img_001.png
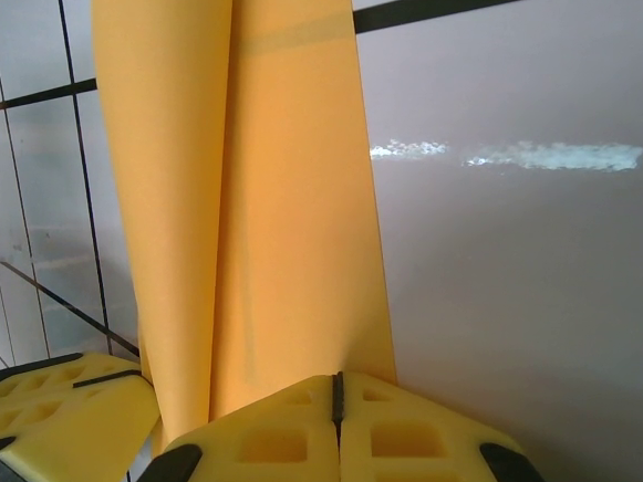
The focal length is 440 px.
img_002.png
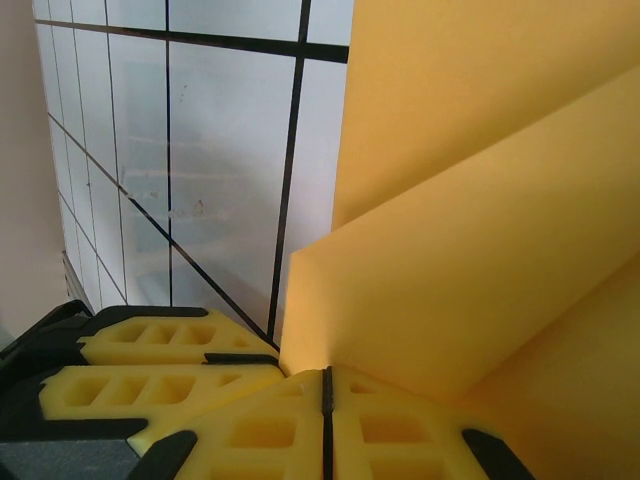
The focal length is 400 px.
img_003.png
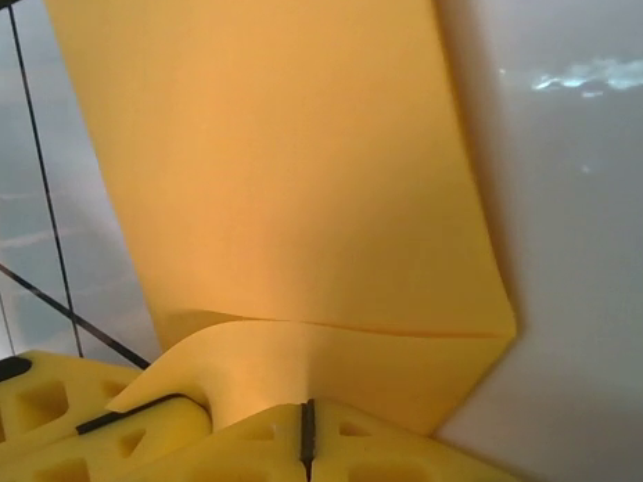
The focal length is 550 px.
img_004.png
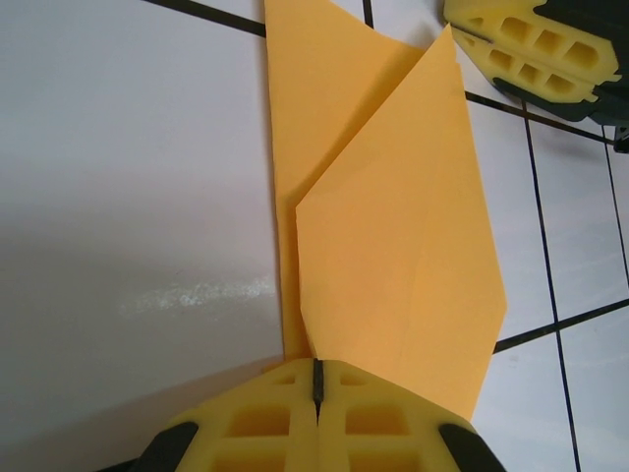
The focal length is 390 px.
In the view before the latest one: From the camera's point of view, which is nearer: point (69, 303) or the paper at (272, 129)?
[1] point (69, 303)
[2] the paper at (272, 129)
2
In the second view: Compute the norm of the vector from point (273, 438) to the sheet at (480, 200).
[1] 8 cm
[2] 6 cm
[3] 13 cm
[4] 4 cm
2
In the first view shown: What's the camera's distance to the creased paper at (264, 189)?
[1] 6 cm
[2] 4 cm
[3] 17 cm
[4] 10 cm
4
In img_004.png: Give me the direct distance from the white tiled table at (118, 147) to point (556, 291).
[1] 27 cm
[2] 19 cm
2
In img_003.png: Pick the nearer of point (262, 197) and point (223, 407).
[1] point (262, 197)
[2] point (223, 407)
1
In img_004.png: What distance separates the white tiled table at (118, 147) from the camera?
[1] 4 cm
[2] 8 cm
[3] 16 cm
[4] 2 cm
2
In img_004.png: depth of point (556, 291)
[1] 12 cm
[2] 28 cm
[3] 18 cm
3
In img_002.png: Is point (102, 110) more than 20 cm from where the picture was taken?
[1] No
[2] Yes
2
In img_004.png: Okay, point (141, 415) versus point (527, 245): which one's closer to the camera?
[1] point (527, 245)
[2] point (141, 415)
2
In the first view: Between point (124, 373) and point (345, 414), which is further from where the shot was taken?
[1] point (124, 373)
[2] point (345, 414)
1
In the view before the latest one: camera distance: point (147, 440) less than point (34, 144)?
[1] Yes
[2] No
1
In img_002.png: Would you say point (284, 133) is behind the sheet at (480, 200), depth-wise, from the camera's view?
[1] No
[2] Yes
2
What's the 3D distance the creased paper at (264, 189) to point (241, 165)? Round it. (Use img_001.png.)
1 cm.
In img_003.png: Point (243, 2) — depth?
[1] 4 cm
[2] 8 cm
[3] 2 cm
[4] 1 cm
2
